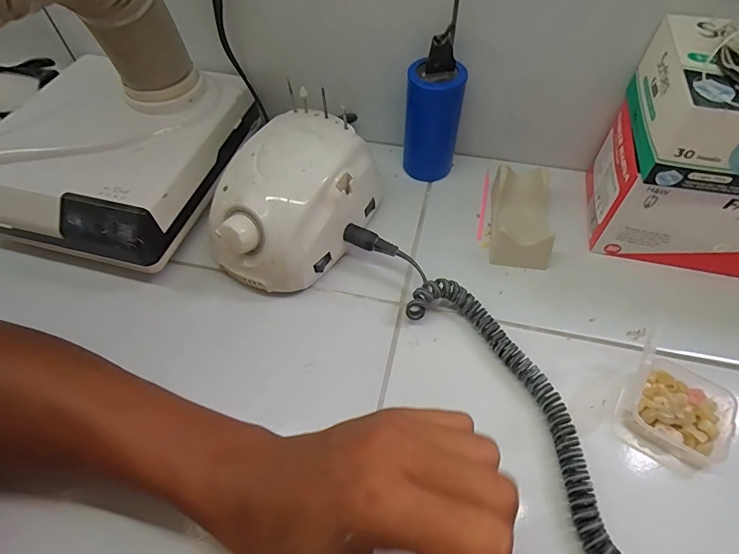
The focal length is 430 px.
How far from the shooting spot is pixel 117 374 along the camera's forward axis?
0.258m

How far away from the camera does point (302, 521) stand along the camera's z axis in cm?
17.8

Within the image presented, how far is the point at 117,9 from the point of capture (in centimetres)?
26.9

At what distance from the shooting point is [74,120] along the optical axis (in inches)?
13.40

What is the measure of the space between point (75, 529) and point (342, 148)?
0.309m

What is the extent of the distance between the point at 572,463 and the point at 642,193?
195 millimetres

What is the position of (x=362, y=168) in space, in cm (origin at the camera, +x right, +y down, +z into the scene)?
(-0.6, -8.8, 34.8)

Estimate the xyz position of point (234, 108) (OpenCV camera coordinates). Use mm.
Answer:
(-122, -153, 388)

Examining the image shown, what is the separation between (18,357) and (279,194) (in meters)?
0.186

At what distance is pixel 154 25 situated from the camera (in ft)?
1.011

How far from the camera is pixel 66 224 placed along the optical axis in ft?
1.036

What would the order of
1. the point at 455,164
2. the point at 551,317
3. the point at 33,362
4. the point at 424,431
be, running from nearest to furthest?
the point at 424,431, the point at 33,362, the point at 551,317, the point at 455,164

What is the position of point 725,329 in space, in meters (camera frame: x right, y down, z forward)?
(0.274, 0.040, 0.330)

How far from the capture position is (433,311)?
0.339 meters

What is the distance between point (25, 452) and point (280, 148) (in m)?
0.253

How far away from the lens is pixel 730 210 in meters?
0.300

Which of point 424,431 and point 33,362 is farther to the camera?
point 33,362

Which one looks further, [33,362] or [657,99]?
[657,99]

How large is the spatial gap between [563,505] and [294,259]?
0.789ft

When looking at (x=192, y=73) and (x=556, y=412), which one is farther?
(x=192, y=73)

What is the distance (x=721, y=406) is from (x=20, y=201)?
1.670 ft

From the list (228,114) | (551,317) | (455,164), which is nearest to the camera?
(551,317)

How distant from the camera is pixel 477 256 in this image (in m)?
0.371
